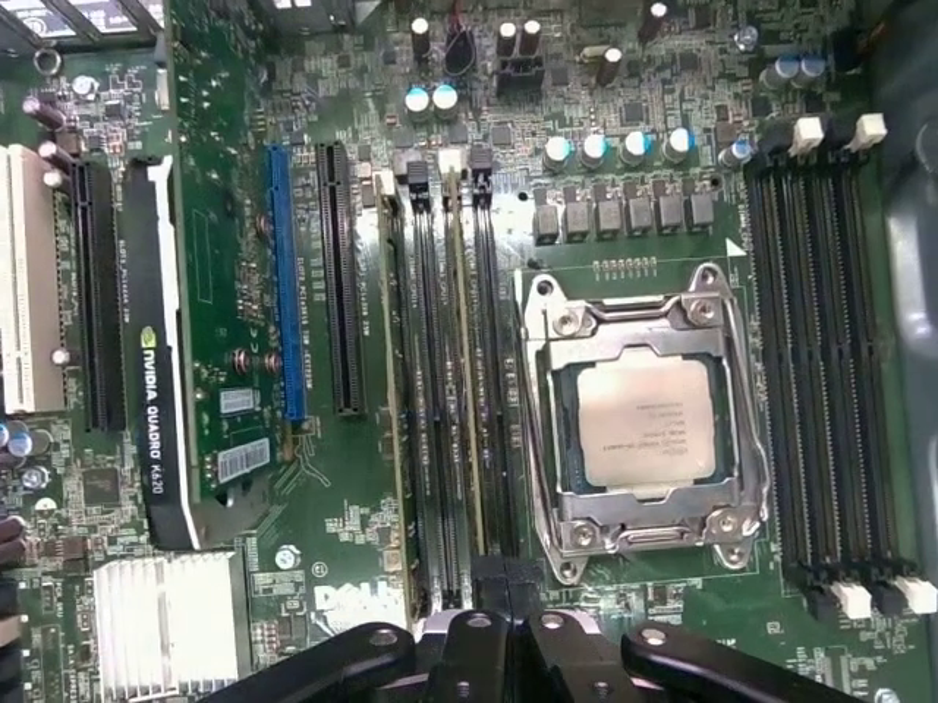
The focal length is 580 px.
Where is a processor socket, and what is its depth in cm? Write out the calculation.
Position in the image: (645, 418)
Edges: (526, 430), (753, 410)
Size in pixels = √((753 − 526)² + (430 − 410)²) = 228 px
True size ≈ 7.5 cm
Distance = focal length × true size ÷ size in pixels = 580 × 7.5 ÷ 228 = 19.1 cm
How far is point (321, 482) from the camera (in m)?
0.194
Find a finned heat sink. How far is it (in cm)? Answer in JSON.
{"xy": [163, 623], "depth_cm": 18.2}
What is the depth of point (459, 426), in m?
0.193
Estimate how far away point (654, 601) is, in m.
0.192
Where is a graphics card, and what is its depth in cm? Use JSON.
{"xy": [163, 353], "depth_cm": 12.6}
